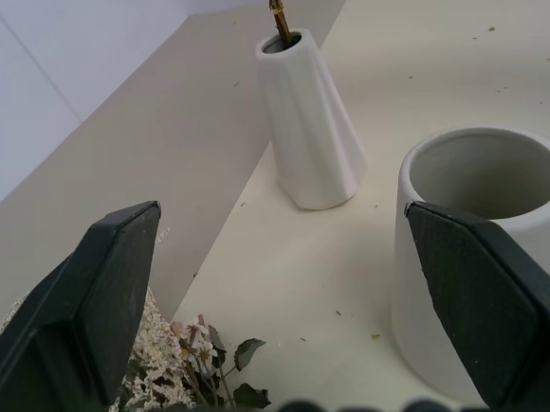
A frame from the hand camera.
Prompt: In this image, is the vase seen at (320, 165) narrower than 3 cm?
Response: No

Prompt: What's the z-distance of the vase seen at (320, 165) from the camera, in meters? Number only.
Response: 0.302

